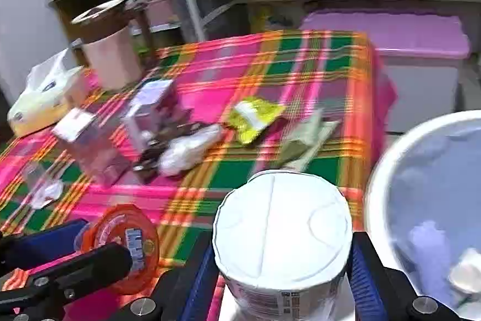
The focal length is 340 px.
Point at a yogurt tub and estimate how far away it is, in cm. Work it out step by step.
Pixel: (283, 230)
Opposite edges: (213, 233), (347, 258)
Apparent span = √((347 − 213)² + (258 − 233)²) = 136 px
Real span ≈ 4.4 cm
Distance from the camera = focal length × real span ÷ apparent span = 340 × 4.4 ÷ 136 = 11.0 cm
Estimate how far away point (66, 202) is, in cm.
30.7
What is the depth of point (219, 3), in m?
1.199
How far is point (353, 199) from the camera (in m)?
0.247
